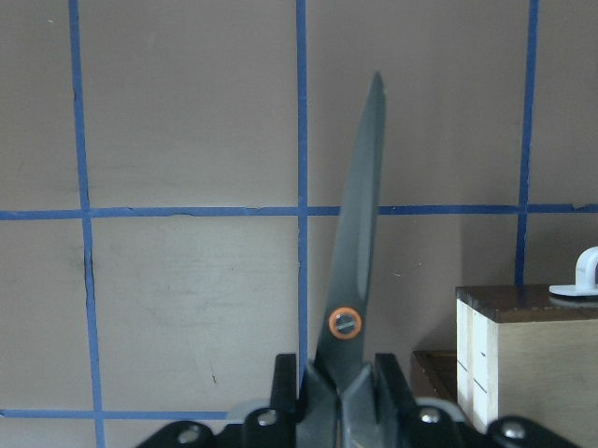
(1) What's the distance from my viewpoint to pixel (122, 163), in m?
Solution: Approx. 0.475 m
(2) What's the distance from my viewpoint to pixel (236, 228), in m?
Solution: Approx. 0.481 m
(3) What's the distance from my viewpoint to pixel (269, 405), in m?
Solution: Approx. 0.127 m
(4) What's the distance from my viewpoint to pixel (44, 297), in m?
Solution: Approx. 0.493 m
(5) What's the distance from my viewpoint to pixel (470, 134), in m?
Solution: Approx. 0.466 m
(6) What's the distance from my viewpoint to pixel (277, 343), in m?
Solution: Approx. 0.495 m
